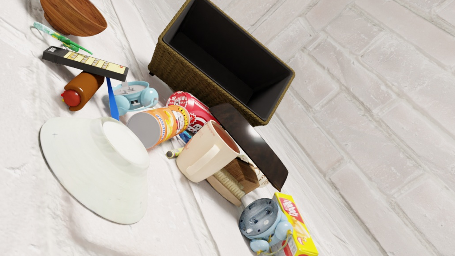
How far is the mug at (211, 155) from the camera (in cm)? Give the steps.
Edge pixels: (183, 174), (228, 133)
Actual span across the view ≈ 11.4 cm
Apparent span = √((228 − 183)² + (174 − 133)²) = 61 px
Focal length ≈ 410 px
Depth = focal length × actual span / apparent span = 410 × 11.4 / 61 = 76.6 cm
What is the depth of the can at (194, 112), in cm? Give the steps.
Edge pixels: (174, 92), (203, 126)
Actual span across the view ≈ 10.8 cm
Apparent span = √((203 − 174)² + (126 − 92)²) = 45 px
Depth = focal length × actual span / apparent span = 410 × 10.8 / 45 = 98.4 cm
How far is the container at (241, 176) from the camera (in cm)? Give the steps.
Edge pixels: (232, 160), (256, 188)
Actual span across the view ≈ 8.6 cm
Apparent span = √((256 − 232)² + (188 − 160)²) = 37 px
Depth = focal length × actual span / apparent span = 410 × 8.6 / 37 = 95.3 cm
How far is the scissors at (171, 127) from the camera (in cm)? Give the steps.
Edge pixels: (186, 109), (156, 144)
Actual span across the view ≈ 10.2 cm
Apparent span = √((186 − 156)² + (144 − 109)²) = 46 px
Depth = focal length × actual span / apparent span = 410 × 10.2 / 46 = 90.9 cm
